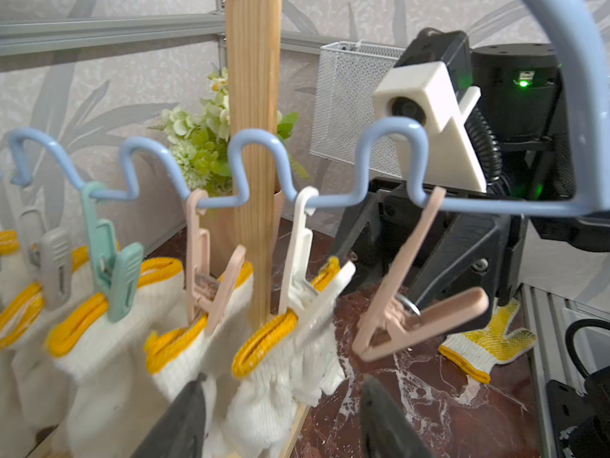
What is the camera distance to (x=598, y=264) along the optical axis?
603 millimetres

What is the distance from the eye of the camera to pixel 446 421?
0.447m

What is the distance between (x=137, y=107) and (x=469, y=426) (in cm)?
71.6

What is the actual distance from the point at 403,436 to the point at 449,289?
0.400 feet

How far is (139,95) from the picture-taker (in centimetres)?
53.0

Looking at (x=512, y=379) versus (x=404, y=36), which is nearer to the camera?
(x=512, y=379)

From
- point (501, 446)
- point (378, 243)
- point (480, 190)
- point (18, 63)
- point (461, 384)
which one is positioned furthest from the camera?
point (461, 384)

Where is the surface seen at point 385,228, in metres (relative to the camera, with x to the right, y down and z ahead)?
(0.056, -0.001, 0.221)

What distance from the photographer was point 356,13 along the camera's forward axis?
56.4cm

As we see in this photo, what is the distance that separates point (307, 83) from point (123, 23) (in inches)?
14.05

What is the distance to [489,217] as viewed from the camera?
17.0cm

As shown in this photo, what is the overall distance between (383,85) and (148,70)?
1.758 ft

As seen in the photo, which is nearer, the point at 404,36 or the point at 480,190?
the point at 480,190

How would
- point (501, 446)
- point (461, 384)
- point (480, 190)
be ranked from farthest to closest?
point (461, 384) > point (501, 446) > point (480, 190)

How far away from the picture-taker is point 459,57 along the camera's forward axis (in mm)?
151

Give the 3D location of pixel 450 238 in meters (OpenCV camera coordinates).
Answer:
(0.077, 0.005, 0.169)

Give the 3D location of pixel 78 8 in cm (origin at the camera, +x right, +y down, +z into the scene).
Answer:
(-32.2, -29.2, 40.1)

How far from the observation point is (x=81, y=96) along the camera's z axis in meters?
0.441

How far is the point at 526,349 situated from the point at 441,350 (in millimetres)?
151

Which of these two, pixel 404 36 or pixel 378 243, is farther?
pixel 404 36

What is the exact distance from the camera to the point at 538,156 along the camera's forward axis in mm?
228

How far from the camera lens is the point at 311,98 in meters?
0.671

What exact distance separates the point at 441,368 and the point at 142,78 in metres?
0.689
